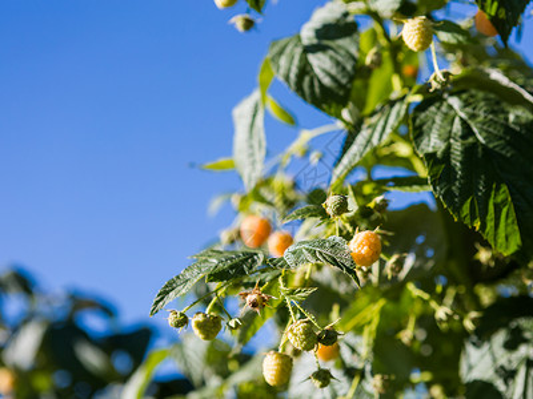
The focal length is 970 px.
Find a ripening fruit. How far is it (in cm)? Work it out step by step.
Pixel: (365, 248)
Endpoints: (363, 265), (368, 230)
Size in pixels = sqrt((368 - 363)^2 + (265 - 230)^2) = 35 px
Actual size ≈ 1.8 cm
Distance = focal length * actual size / size in pixels = 970 * 1.8 / 35 = 49.9 cm
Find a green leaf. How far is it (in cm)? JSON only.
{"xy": [489, 168], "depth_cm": 54.5}
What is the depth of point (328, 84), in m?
0.607
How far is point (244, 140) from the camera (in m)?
0.675
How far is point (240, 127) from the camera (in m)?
0.686
